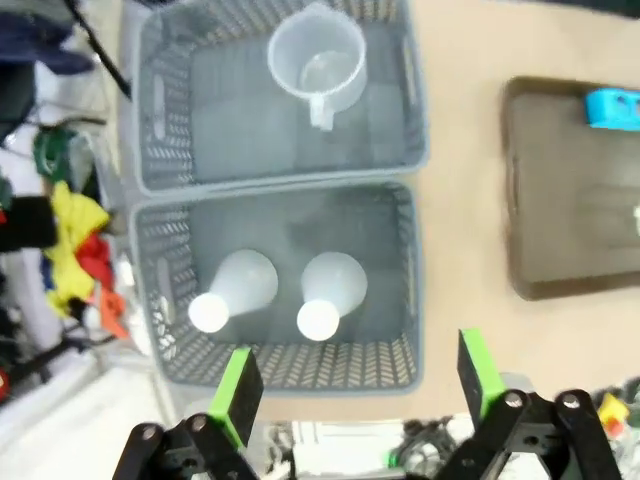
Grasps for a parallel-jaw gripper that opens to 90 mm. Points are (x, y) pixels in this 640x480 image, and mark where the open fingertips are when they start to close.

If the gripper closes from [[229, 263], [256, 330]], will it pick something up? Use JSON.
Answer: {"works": false, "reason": "slips"}

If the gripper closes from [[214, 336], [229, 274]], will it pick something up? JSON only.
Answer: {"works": true}

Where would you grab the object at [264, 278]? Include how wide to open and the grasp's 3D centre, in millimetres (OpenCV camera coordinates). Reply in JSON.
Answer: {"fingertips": [[209, 277], [242, 320]], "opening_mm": 58, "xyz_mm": [-102, 57, 376]}

